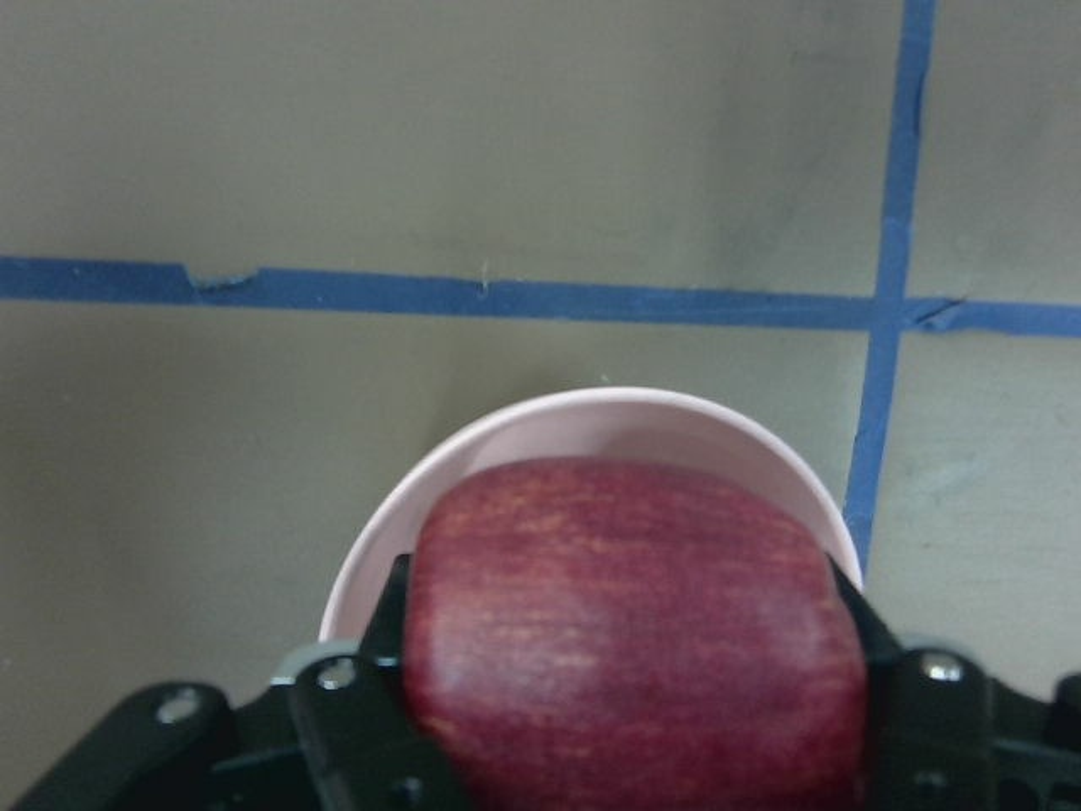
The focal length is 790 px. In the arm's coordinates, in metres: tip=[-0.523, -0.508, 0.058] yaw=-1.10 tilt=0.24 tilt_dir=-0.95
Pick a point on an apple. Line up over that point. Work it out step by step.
Apple: pixel (632, 637)
Going straight down, the gripper lands at: (611, 594)
Gap right in the picture ~ -0.010 m (as if seen from straight overhead; perspective puts the point's pixel right of the landing spot)
Gap up in the picture ~ 0.014 m (as if seen from straight overhead; perspective puts the point's pixel below the landing spot)
Picture right, in the arm's axes = (cos(yaw), sin(yaw)) = (cos(-1.10), sin(-1.10)) = (0.454, -0.891)
Picture up, in the arm's axes = (-sin(yaw), cos(yaw)) = (0.891, 0.454)
Move = gap right * picture right + gap up * picture up = -0.010 * (0.454, -0.891) + 0.014 * (0.891, 0.454) = (0.008, 0.015) m
Target = tip + move = (-0.523, -0.508) + (0.008, 0.015) = (-0.515, -0.493) m
Length of the move = sqrt(0.008**2 + 0.015**2) = 0.017 m
Lined up before moving (within 0.02 m)? 0.017 < 0.02, so yes
